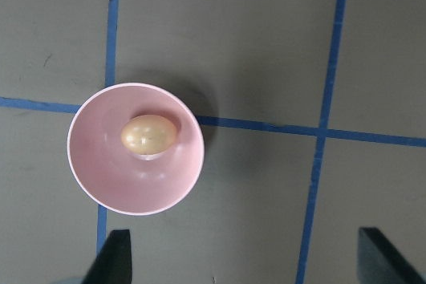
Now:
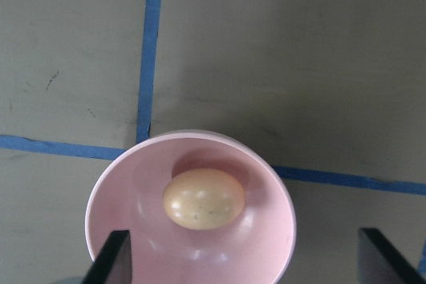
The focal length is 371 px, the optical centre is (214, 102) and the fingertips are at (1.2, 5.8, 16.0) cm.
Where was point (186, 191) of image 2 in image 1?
[136, 128]
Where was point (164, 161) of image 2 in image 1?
[123, 110]
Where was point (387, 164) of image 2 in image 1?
[278, 113]
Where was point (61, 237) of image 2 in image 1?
[54, 172]
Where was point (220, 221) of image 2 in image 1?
[158, 148]
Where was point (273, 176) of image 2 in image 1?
[193, 118]
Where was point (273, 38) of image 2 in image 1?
[193, 28]
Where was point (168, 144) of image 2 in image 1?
[123, 94]
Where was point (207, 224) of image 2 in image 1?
[149, 148]
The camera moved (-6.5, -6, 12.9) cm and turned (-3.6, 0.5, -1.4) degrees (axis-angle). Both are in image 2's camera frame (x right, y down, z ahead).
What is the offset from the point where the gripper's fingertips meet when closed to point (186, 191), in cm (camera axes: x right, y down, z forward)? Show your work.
In image 1: (136, 128)
Lens distortion: small
With the camera's turn undone = (136, 128) rotated by (3.6, -0.5, 1.4) degrees = (132, 103)
Parallax in y = 103 − 191 = -88 px
Pixels from centre = 103 − 102 = 1 px
Depth = (focal length × move down − pixels from centre × move ahead) / parallax = (371 × (-6) − 1 × 12.9) / (-88) = (-2226 − 12.9) / (-88) = -2238.9 / (-88) = 25.4 cm
Right of the camera = (x − centre x) × depth / focal length = (186 − 214) × 25.4 / 371 = -1.9 cm
Down from the camera = (y − centre y) × depth / focal length = (191 − 102) × 25.4 / 371 = 6.1 cm
Offset = (right, down, depth) − fingertips = (-1.9, 6.1, 25.4) − (1.2, 5.8, 16.0) = (-3.1, 0.3, 9.4) cm
Would the fingertips close on that exact spot? no
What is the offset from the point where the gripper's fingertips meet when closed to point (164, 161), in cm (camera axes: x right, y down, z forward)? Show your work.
In image 1: (123, 110)
Lens distortion: small
With the camera's turn undone = (123, 110) rotated by (3.6, -0.5, 1.4) degrees = (120, 84)
Parallax in y = 84 − 161 = -77 px
Pixels from centre = 84 − 102 = -18 px
Depth = (focal length × move down − pixels from centre × move ahead) / parallax = (371 × (-6) − (-18) × 12.9) / (-77) = (-2226 − (-232.2)) / (-77) = -1993.8 / (-77) = 25.9 cm
Right of the camera = (x − centre x) × depth / focal length = (164 − 214) × 25.9 / 371 = -3.5 cm
Down from the camera = (y − centre y) × depth / focal length = (161 − 102) × 25.9 / 371 = 4.1 cm
Offset = (right, down, depth) − fingertips = (-3.5, 4.1, 25.9) − (1.2, 5.8, 16.0) = (-4.7, -1.7, 9.9) cm
Would the fingertips close on that exact spot? no
